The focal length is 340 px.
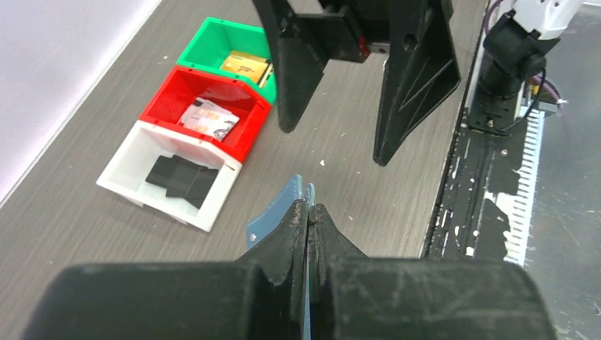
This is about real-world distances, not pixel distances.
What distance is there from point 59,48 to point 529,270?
88.5 centimetres

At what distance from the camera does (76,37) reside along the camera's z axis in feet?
2.212

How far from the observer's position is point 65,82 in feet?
2.223

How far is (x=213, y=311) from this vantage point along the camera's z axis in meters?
0.032

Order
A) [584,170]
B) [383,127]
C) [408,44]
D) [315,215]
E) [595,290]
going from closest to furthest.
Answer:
[315,215] → [408,44] → [383,127] → [595,290] → [584,170]

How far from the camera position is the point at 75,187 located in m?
0.612

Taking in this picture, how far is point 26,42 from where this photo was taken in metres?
0.598

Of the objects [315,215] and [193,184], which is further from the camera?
[193,184]

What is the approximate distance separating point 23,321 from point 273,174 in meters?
0.439

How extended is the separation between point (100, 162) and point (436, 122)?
60.9cm

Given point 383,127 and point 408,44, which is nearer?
point 408,44

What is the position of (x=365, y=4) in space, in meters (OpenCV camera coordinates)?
(0.042, -0.106, 0.212)

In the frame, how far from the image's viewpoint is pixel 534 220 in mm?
488

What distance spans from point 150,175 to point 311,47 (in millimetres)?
436

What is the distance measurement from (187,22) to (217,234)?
49.7 centimetres

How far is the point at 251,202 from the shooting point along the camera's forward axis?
21.96 inches

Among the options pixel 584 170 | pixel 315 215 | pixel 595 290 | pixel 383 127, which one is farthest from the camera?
pixel 584 170

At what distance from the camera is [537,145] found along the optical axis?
53.4cm

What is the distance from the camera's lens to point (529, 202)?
49.9 centimetres

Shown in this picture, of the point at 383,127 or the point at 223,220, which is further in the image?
the point at 223,220

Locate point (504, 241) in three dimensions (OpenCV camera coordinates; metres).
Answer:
(0.298, 0.104, 0.480)

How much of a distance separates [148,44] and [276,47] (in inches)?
24.01

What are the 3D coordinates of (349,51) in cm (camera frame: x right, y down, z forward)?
(3.9, -9.3, 26.4)
